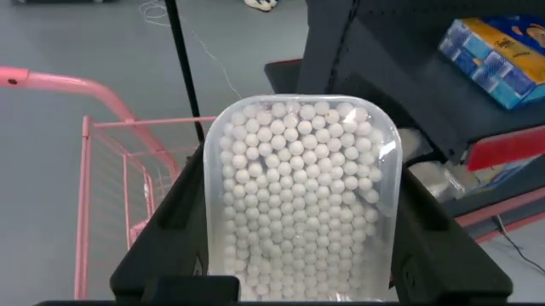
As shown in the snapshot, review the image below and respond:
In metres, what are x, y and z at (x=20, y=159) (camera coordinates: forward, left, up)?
(1.304, 1.190, -0.021)

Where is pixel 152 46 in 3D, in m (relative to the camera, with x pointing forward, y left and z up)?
(1.932, 0.831, 0.763)

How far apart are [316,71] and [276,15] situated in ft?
6.13

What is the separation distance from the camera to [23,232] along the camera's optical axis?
1.14 meters

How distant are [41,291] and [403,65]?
55.10 inches

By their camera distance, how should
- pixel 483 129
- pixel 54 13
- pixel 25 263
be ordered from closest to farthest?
pixel 483 129 < pixel 25 263 < pixel 54 13

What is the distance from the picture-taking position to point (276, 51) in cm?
200.2

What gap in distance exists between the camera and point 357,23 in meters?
0.49

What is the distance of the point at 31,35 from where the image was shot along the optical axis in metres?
1.87

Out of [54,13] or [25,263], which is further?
[54,13]

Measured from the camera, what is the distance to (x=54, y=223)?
117.4cm

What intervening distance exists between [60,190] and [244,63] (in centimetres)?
128.3

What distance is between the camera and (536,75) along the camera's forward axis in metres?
0.34

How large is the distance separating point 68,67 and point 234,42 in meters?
1.08

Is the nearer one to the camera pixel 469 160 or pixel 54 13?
pixel 469 160

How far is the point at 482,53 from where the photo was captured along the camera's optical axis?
38.7 cm

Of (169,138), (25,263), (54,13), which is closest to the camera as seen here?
(25,263)

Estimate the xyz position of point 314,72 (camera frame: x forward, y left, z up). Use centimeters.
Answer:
(64.3, -10.2, 19.2)

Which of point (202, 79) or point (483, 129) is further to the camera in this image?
point (202, 79)

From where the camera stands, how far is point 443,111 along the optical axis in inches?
14.24

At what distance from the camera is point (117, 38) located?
1.94m

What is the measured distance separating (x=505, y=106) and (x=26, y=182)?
66.54 inches

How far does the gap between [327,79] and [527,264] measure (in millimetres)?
1304
